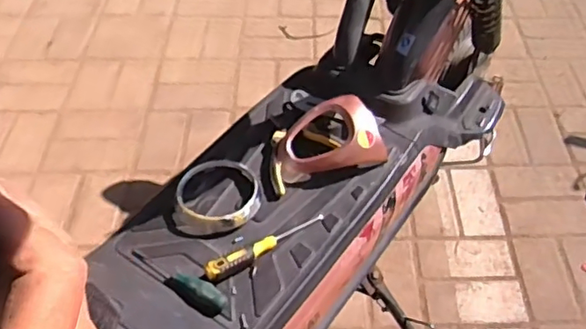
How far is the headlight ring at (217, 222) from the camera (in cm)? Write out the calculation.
Edges: (175, 197), (261, 197)
Actual size across the line of sight ≈ 11.6 cm
Size in pixels = 261 - 175 = 86 px
Focal length ≈ 570 px
Depth = focal length × actual size / size in pixels = 570 × 11.6 / 86 = 76.9 cm
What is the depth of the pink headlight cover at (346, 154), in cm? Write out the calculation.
Edges: (277, 149), (378, 127)
Actual size across the line of sight ≈ 14.6 cm
Size in pixels = √((378 - 277)² + (149 - 127)²) = 103 px
Depth = focal length × actual size / size in pixels = 570 × 14.6 / 103 = 80.8 cm
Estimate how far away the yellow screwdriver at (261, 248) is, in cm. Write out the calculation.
Edges: (204, 269), (324, 217)
Actual size across the line of sight ≈ 16.6 cm
Size in pixels = √((324 - 204)² + (269 - 217)²) = 131 px
Depth = focal length × actual size / size in pixels = 570 × 16.6 / 131 = 72.2 cm
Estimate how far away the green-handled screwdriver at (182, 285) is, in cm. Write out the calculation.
Edges: (142, 248), (223, 315)
Actual size across the line of sight ≈ 12.7 cm
Size in pixels = √((223 - 142)² + (315 - 248)²) = 105 px
Depth = focal length × actual size / size in pixels = 570 × 12.7 / 105 = 68.9 cm
